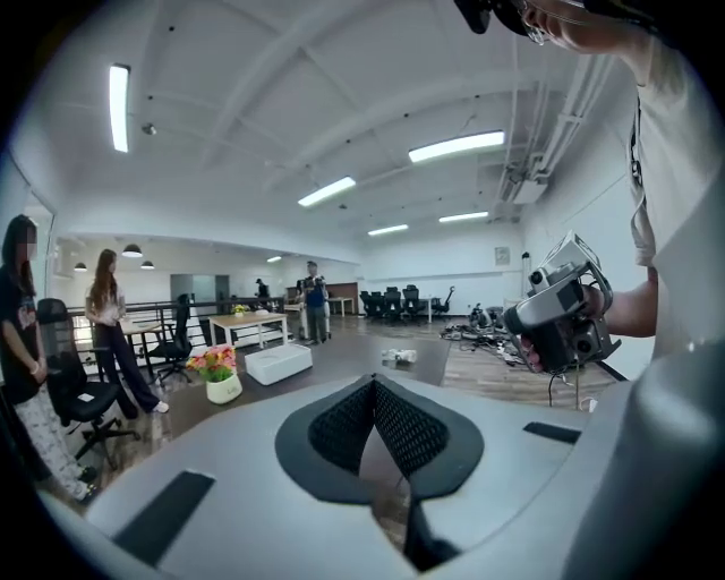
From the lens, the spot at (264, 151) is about 7.5 feet away.
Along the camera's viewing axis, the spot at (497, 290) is 15.2 feet out.
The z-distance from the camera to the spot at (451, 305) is 17.6 feet.
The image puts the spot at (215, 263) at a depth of 18.0 feet.
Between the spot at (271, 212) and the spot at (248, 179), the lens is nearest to the spot at (248, 179).
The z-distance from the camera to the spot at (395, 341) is 3.7 feet.
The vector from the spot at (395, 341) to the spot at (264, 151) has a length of 12.2 feet.
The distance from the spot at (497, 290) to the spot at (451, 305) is 5.1 feet.
